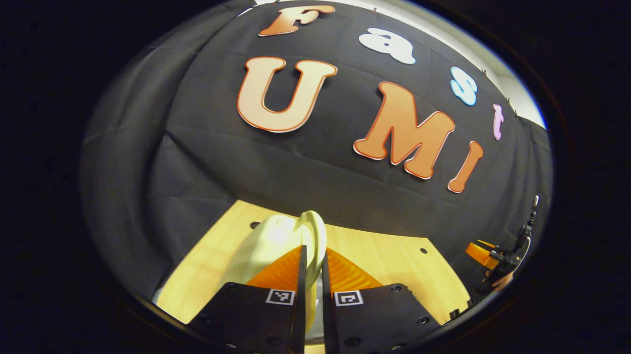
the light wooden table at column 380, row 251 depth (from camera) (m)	0.598
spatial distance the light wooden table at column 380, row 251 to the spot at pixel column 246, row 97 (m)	0.899
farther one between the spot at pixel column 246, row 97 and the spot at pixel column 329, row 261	spot at pixel column 246, row 97
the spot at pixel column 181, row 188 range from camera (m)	0.578
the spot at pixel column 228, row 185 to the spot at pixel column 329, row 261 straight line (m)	0.680
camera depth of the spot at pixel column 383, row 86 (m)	0.428
